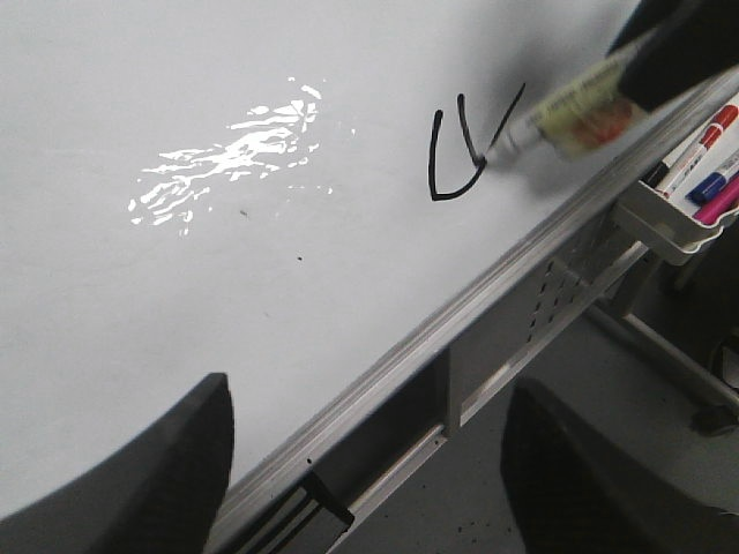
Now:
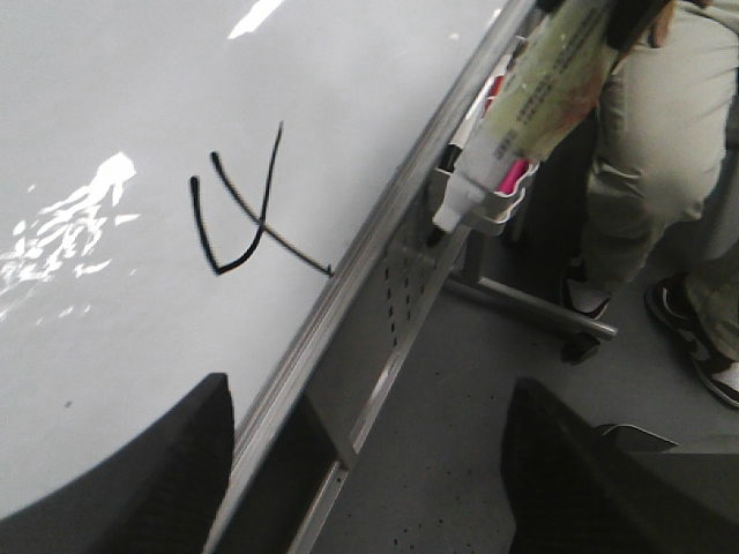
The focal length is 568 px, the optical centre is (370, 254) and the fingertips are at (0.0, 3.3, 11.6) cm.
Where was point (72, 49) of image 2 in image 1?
out of view
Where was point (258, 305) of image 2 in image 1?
[456, 237]
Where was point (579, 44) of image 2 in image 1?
out of view
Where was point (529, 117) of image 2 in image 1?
out of view
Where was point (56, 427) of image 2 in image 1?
[286, 271]
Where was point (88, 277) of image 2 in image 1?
[340, 166]
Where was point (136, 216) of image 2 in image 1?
[388, 130]
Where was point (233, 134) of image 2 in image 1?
[482, 83]
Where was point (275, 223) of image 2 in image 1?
[492, 172]
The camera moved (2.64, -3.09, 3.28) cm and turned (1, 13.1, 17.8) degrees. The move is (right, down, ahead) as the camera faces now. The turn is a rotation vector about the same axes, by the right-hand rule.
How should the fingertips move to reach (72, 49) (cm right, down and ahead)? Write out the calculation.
Same point in image 1: out of view, so can't triangulate
Estimated depth ≈ 22.9 cm
Right of the camera = (x - centre x) × depth / focal length = (72 - 370) × 22.9 / 568 = -12.0 cm
Down from the camera = (y - centre y) × depth / focal length = (49 - 254) × 22.9 / 568 = -8.3 cm
From the fingertips = (right, down, depth) - fingertips = (-12.0, -8.3, 22.9) - (0.0, 3.3, 11.6) = (-12.0, -11.6, 11.3) cm
Between the fingers? no
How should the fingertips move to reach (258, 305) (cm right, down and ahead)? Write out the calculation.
Same point in image 1: (456, 237)
Lens distortion: small
With the camera's turn undone = (456, 237) rotated by (-1, -13.1, -17.8) degrees = (320, 242)
Disparity in y = 242 - 305 = -63 px
Pixels from centre = 242 - 254 = -12 px
Depth = (focal length × move down - pixels from centre × move ahead) / disparity = (568 × (-3.09) - (-12) × 3.28) / (-63) = (-1755.12 - (-39.36)) / (-63) = -1715.76 / (-63) = 27.2 cm
Right of the camera = (x - centre x) × depth / focal length = (258 - 370) × 27.2 / 568 = -5.4 cm
Down from the camera = (y - centre y) × depth / focal length = (305 - 254) × 27.2 / 568 = 2.4 cm
From the fingertips = (right, down, depth) - fingertips = (-5.4, 2.4, 27.2) - (0.0, 3.3, 11.6) = (-5.4, -0.9, 15.6) cm
Between the fingers? no
